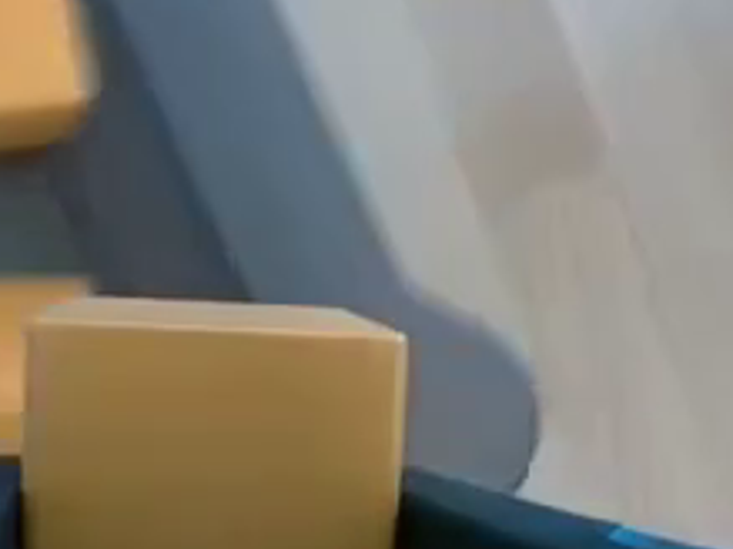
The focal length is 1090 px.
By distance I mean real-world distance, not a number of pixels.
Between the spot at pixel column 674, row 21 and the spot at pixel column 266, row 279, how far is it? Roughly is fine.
About 16 cm, straight-line.
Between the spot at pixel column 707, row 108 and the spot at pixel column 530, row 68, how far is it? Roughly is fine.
About 6 cm, straight-line.
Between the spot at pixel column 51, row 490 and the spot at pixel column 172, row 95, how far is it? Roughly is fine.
About 20 cm, straight-line.
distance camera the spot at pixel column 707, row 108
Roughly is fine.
Close to 36 cm.
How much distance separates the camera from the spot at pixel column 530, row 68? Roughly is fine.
Around 33 cm.
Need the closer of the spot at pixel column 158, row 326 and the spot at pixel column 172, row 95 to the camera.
The spot at pixel column 158, row 326 is closest.
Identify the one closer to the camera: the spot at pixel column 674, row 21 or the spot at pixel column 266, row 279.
the spot at pixel column 266, row 279
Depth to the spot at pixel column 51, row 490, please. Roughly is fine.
The spot at pixel column 51, row 490 sits about 9 cm away.
